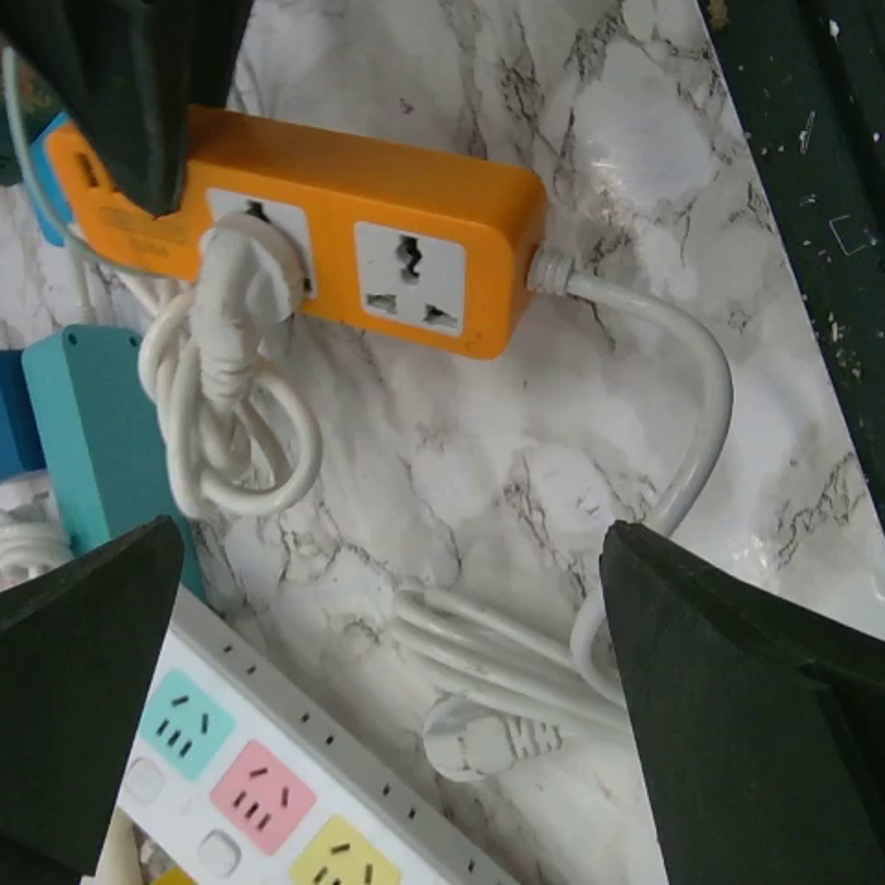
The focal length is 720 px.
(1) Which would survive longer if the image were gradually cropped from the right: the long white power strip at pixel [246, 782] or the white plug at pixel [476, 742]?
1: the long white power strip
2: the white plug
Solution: 1
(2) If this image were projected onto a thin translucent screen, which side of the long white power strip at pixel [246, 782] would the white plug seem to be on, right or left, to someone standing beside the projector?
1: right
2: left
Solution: 1
